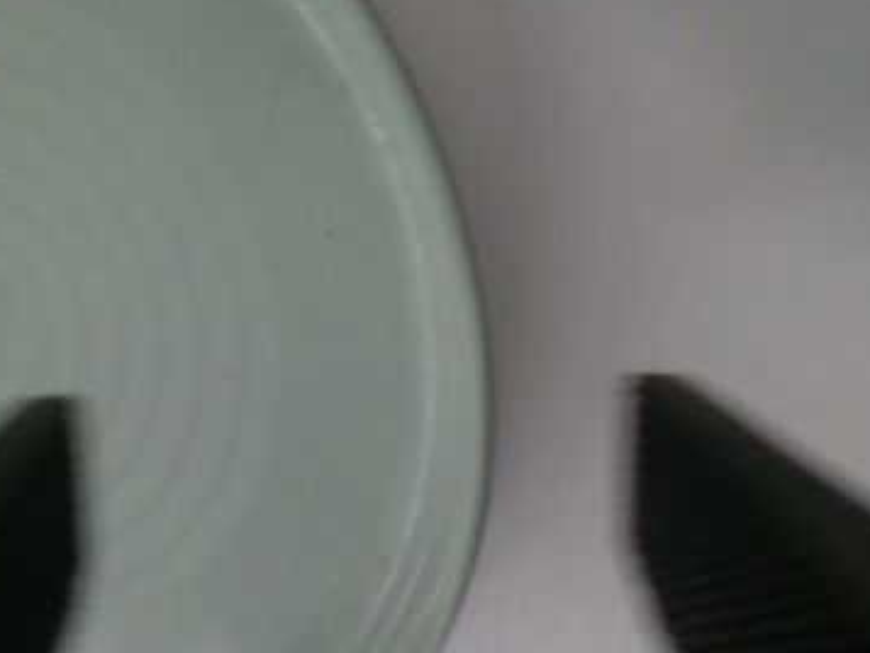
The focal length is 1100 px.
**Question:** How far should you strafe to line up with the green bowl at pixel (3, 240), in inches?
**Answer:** 2.3 inches left.

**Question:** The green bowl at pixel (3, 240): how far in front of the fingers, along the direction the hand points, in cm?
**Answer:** 6.8 centimeters.

